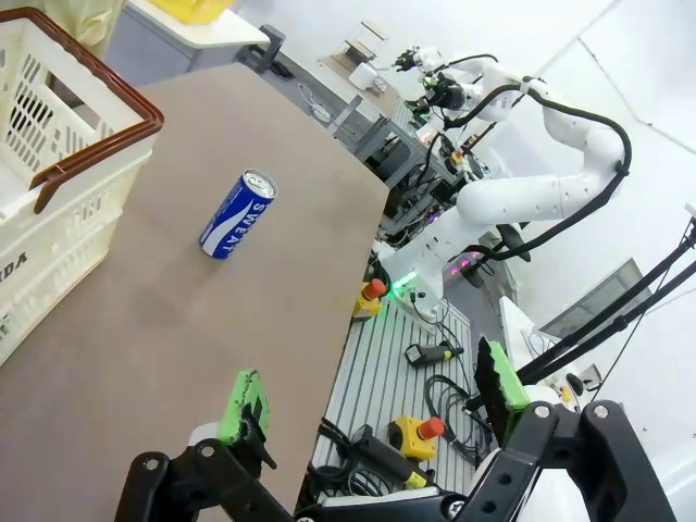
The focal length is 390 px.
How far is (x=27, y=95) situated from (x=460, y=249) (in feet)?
3.14

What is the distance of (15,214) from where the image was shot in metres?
0.17

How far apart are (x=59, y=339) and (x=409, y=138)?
2500mm

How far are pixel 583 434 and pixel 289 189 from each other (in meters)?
0.74

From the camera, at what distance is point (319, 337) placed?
584 mm

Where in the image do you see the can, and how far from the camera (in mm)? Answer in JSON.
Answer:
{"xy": [236, 214], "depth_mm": 487}

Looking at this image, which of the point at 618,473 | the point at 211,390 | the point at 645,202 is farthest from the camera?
the point at 645,202

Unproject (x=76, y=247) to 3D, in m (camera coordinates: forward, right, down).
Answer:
(0.304, -0.252, -0.018)

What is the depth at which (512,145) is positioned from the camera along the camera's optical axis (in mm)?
3031

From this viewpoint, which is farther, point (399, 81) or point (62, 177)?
point (399, 81)

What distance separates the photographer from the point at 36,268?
0.809ft

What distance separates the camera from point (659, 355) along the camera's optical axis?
214.1 centimetres

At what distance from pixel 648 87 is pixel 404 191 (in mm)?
3583

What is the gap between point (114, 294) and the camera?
39.6 cm

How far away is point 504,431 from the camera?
10.5cm

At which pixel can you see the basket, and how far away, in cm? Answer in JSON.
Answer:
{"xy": [66, 164], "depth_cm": 21.1}

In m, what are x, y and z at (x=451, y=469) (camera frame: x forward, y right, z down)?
(0.785, 0.230, 0.454)

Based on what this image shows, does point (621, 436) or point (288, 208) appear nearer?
point (621, 436)

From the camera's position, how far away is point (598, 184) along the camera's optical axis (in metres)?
0.76
